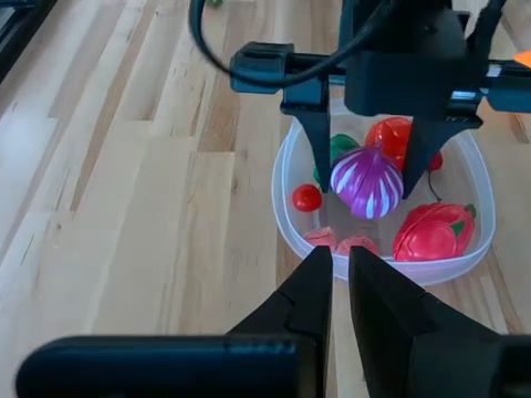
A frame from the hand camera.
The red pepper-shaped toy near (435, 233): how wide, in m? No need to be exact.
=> 0.05 m
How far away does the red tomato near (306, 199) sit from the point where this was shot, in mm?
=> 311 mm
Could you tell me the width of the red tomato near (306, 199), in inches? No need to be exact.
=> 1 in
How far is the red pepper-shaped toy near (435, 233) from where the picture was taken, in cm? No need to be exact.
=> 26 cm
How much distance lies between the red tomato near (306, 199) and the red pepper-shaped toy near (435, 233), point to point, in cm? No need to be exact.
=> 11 cm
